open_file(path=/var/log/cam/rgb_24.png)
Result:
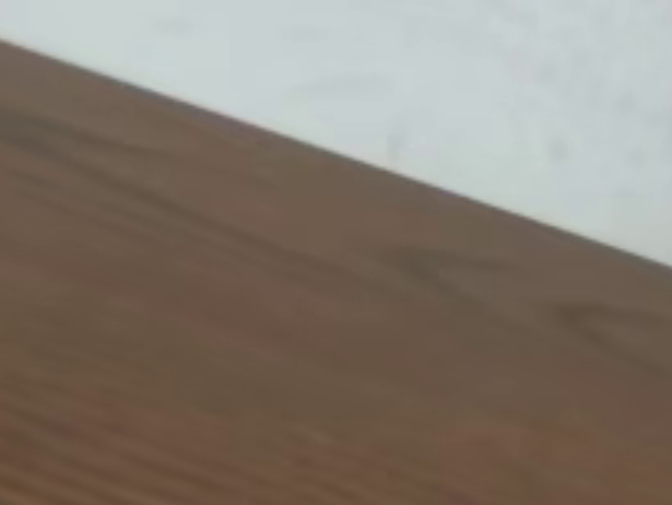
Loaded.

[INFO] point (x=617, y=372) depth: 49 cm
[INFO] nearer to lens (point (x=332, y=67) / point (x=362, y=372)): Point (x=362, y=372)
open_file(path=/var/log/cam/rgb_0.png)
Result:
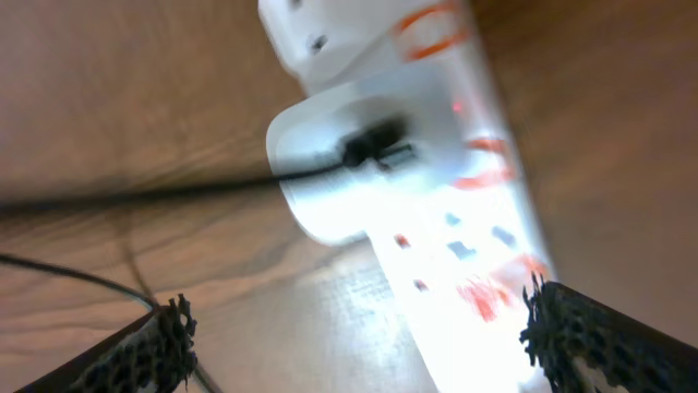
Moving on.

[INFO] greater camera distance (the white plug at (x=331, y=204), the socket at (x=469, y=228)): The socket
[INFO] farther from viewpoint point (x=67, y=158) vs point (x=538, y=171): Point (x=67, y=158)
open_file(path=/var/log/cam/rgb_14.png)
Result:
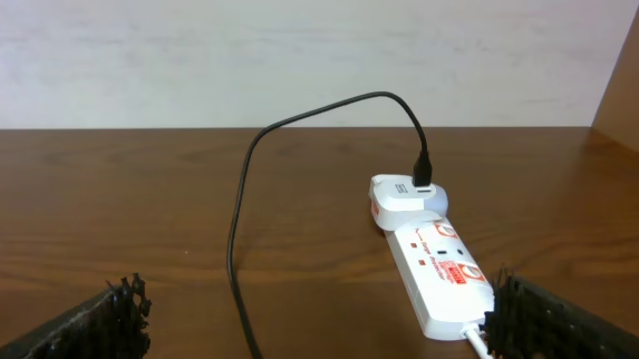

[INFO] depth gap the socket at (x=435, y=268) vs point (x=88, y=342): 23 cm
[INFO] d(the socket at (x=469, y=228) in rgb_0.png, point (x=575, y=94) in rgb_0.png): 7 cm
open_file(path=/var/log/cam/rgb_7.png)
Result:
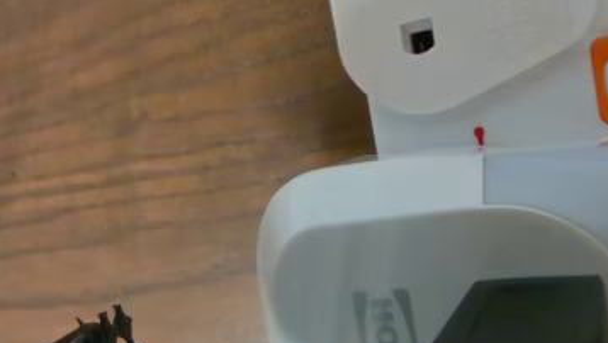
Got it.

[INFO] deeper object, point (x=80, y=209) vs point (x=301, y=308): Point (x=80, y=209)
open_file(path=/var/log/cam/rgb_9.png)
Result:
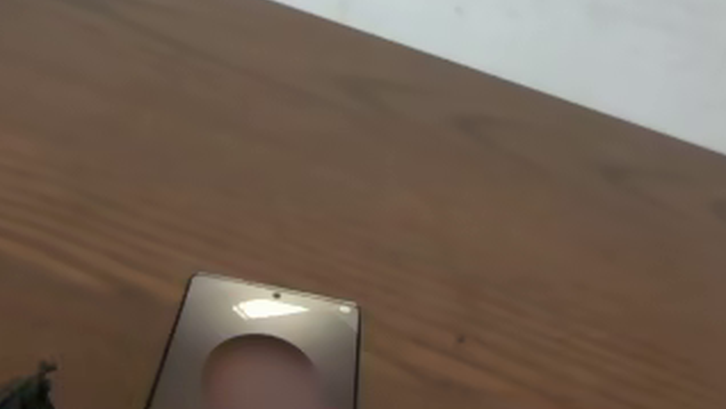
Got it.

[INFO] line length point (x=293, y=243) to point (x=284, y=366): 8 cm
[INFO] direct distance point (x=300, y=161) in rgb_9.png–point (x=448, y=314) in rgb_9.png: 13 cm
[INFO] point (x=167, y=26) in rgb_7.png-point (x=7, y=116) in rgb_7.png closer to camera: Point (x=167, y=26) in rgb_7.png
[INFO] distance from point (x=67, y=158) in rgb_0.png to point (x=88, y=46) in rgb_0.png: 7 cm
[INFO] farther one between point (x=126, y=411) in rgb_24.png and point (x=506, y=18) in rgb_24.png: Point (x=506, y=18) in rgb_24.png
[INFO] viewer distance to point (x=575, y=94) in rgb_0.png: 15 cm
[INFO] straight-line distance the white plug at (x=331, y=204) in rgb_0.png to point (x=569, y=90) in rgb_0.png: 12 cm
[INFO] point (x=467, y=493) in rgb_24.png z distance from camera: 38 cm
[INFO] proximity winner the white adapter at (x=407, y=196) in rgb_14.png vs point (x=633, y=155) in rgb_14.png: The white adapter at (x=407, y=196) in rgb_14.png
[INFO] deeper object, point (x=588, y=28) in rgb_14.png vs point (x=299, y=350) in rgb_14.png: Point (x=588, y=28) in rgb_14.png
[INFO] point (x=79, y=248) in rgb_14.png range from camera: 35 cm
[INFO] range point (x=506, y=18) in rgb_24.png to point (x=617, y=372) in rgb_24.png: 21 cm
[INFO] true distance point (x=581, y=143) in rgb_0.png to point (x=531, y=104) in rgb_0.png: 3 cm
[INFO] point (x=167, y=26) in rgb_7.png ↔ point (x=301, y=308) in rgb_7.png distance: 10 cm
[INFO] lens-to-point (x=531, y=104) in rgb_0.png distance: 16 cm
